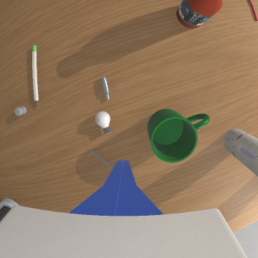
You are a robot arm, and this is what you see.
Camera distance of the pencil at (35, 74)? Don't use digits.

twenty-nine centimetres

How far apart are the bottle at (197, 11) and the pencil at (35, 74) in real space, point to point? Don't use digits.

thirty centimetres

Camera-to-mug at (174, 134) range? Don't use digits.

thirty-two centimetres

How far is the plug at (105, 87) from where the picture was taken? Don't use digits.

twenty-nine centimetres

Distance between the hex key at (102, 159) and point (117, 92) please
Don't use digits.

thirteen centimetres

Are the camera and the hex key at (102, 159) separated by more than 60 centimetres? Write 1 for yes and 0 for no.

0

